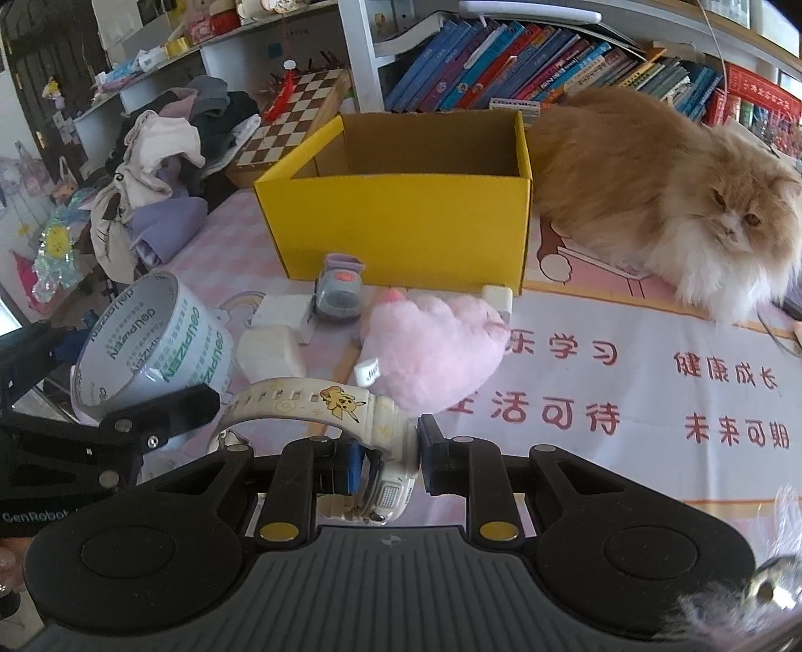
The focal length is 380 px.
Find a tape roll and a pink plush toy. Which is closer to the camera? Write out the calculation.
Tape roll: at (154, 360), depth ~ 12.4 cm
Pink plush toy: at (435, 349), depth ~ 21.2 cm
Comparison: 12.4 < 21.2
Closer: tape roll
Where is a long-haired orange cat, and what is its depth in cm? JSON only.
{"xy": [675, 197], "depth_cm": 27.0}
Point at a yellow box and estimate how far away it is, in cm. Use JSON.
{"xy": [421, 195], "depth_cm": 27.3}
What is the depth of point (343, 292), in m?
0.304
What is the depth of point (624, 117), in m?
0.305
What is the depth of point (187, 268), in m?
0.449
